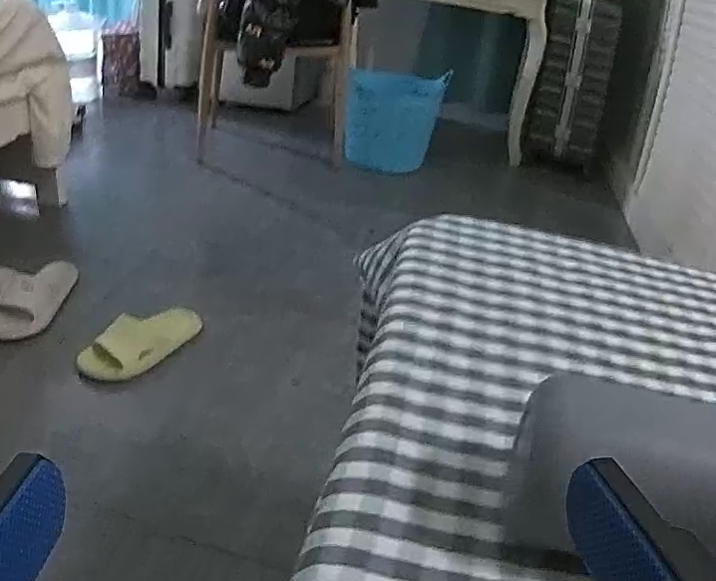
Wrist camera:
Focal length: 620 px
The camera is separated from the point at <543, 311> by 38.5cm.
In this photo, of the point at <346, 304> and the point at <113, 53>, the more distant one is the point at <113, 53>.
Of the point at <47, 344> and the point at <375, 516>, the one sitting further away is the point at <47, 344>.
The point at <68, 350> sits 103.7cm from the camera.
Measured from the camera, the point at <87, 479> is 80.4cm away.
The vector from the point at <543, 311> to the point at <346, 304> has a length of 92.1cm.
